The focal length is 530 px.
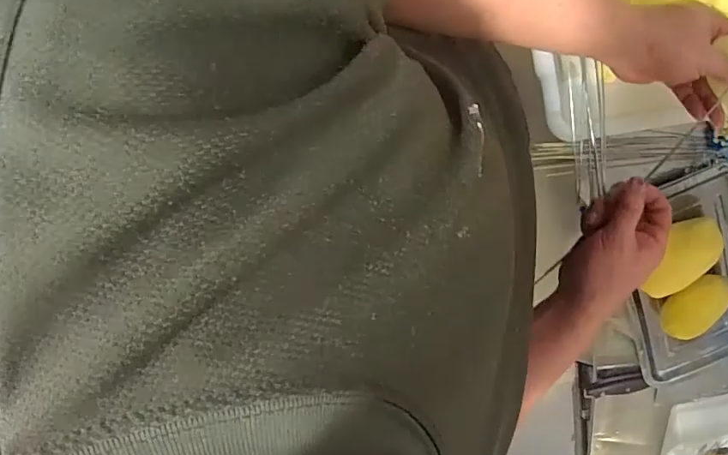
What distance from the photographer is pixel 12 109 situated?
0.268 feet

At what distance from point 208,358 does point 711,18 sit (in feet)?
1.44

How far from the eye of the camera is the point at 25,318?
0.290 feet

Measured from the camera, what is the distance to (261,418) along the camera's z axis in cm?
11.4

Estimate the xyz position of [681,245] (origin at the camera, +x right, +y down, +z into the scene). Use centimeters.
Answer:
(38.3, 2.4, 55.2)

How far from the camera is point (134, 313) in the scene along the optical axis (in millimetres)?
100

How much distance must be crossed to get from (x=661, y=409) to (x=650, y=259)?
465 millimetres

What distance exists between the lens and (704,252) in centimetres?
54.1

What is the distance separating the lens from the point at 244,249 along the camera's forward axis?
0.11 metres

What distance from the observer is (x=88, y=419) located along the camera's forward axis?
0.10 metres

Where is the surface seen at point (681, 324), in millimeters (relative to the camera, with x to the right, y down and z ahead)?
(435, 133, 619)

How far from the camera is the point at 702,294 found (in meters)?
0.60

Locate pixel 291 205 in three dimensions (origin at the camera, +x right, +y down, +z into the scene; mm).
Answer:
(-17, -5, 122)

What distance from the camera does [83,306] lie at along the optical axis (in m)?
0.10
